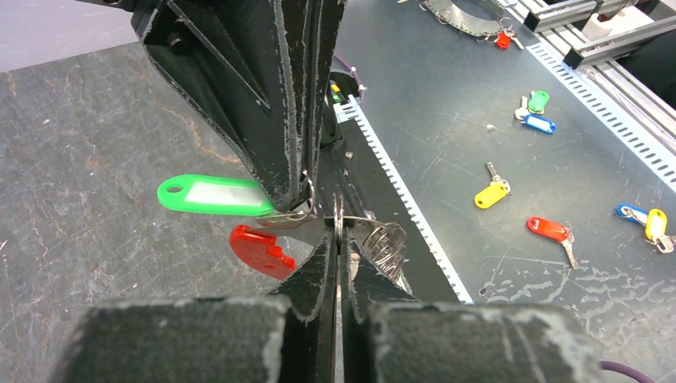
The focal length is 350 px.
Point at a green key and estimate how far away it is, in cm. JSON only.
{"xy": [190, 193], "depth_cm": 13.2}
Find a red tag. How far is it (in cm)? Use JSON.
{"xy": [545, 227], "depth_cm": 43.1}
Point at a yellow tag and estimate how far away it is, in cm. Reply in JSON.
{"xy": [491, 195], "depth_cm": 45.4}
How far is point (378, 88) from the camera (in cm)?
56.2
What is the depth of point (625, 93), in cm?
55.8
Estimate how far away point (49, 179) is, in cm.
47.5
